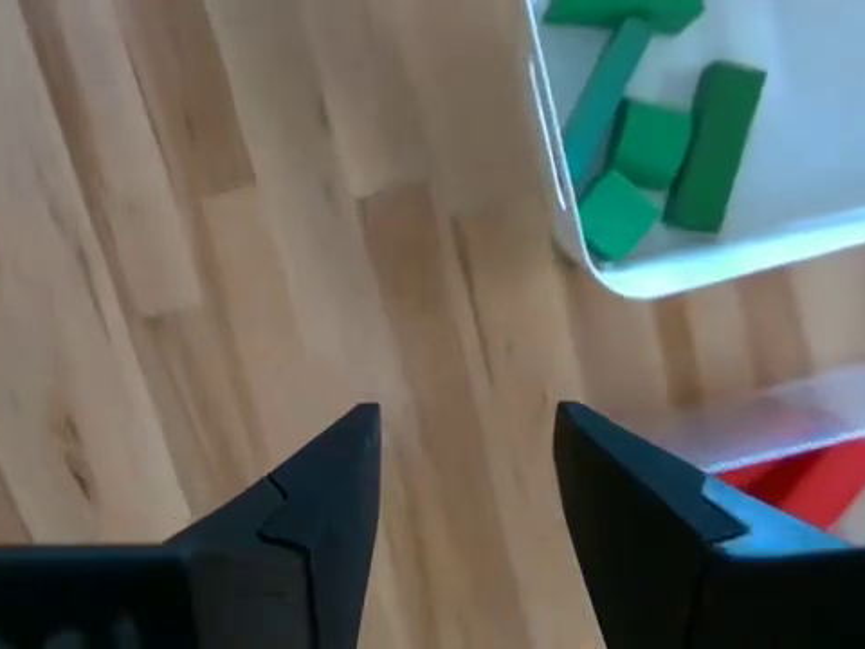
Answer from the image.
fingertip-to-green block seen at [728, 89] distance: 241 mm
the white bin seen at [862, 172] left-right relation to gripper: right
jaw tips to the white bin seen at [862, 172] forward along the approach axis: 199 mm
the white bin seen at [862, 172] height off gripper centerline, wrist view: up: 27 mm
